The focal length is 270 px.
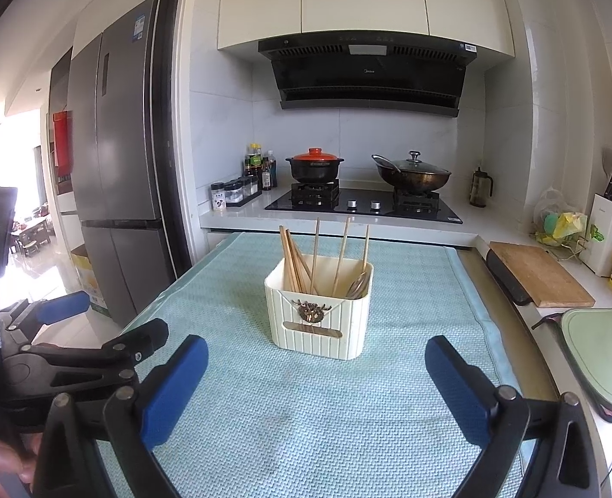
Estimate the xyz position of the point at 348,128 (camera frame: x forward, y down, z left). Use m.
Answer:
(1.249, -0.620, -0.216)

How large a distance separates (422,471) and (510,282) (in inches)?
19.13

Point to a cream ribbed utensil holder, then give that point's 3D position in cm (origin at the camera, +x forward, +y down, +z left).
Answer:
(319,324), at (38.6, 11.3, -2.0)

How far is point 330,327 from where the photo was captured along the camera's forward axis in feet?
1.258

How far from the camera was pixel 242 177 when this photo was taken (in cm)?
121.9

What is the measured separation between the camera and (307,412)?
31.6 centimetres

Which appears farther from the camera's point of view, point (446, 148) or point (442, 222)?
point (446, 148)

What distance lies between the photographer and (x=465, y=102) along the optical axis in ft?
3.332

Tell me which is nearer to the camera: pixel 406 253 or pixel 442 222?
pixel 406 253

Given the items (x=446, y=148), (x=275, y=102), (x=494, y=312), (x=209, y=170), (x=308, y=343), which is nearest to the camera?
(x=308, y=343)

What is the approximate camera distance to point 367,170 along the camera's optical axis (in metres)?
1.312

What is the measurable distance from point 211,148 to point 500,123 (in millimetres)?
1294

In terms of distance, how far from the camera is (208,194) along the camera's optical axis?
103.0 cm

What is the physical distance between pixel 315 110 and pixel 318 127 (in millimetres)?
97

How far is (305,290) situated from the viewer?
0.466 meters

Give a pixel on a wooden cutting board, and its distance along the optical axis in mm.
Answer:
[539,276], 439 mm

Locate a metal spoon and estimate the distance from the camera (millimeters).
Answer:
[357,284], 425 millimeters

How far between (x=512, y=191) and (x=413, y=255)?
58.2 centimetres

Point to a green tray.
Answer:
(611, 355)

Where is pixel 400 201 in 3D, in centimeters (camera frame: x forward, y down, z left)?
(99.6, -19.4, -37.6)

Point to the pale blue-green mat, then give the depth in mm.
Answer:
[319, 424], 297 mm

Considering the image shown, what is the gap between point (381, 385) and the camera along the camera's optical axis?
34.9 centimetres
